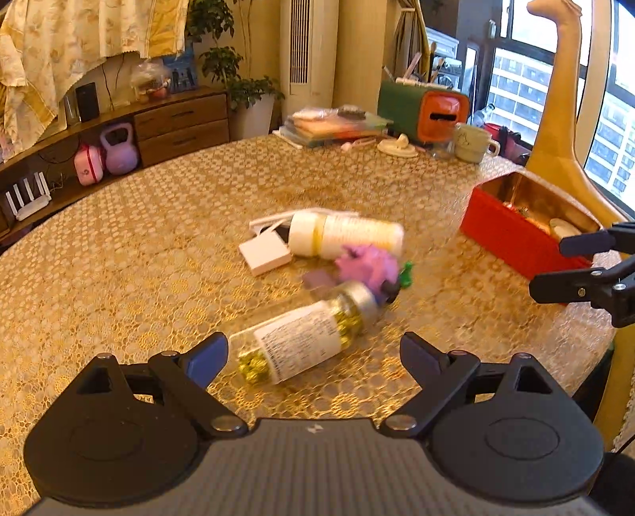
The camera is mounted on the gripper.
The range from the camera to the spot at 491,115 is 2331 mm.
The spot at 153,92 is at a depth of 1191 mm.
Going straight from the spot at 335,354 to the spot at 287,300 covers 79 mm.
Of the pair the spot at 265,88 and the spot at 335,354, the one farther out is the spot at 265,88.
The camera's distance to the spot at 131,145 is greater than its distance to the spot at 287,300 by 945 mm.
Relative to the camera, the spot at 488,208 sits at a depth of 312 mm.
